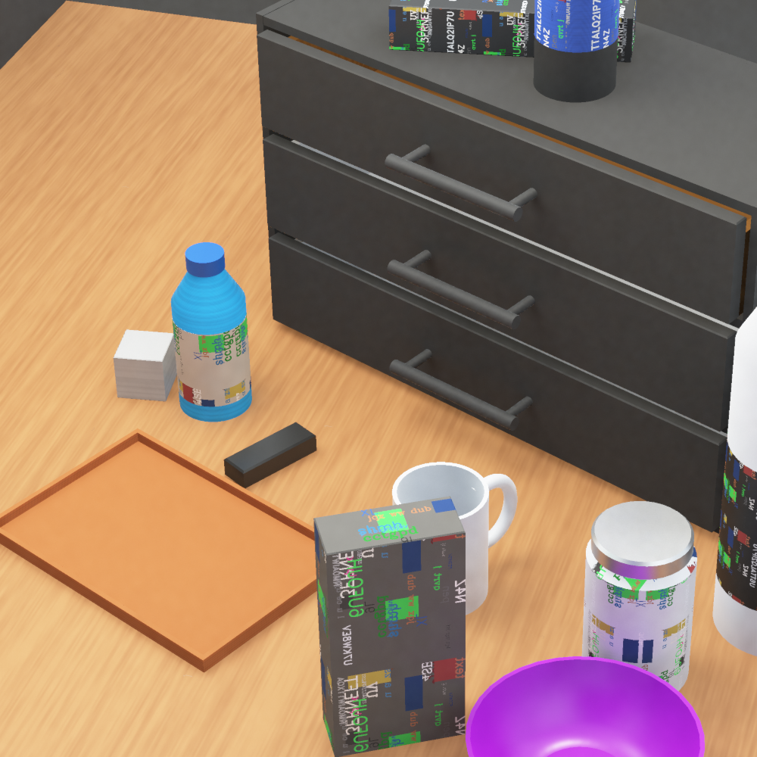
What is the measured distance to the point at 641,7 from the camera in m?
4.248

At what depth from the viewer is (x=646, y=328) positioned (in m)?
1.629

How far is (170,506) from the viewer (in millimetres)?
1729

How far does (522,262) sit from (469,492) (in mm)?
180

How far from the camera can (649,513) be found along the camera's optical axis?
4.969 ft

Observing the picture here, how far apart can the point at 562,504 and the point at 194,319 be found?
1.030 feet

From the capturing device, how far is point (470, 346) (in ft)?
5.796

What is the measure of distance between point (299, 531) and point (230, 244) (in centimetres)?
41.6

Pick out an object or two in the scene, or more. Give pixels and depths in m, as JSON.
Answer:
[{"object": "block", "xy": [270, 455], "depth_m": 1.754}, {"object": "bottle", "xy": [210, 338], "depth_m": 1.774}]

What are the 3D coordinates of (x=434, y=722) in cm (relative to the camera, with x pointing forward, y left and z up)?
(151.4, -3.7, -22.6)

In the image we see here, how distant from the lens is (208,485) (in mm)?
1748

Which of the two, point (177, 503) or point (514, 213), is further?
point (177, 503)

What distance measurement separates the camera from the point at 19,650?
1605mm

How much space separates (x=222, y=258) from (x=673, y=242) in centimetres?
37.0

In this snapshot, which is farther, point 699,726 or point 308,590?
point 308,590

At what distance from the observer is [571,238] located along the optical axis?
5.376 feet

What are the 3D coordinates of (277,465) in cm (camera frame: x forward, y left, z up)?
(176.0, 7.7, -6.6)

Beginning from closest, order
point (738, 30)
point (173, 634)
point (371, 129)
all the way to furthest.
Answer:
point (173, 634)
point (371, 129)
point (738, 30)
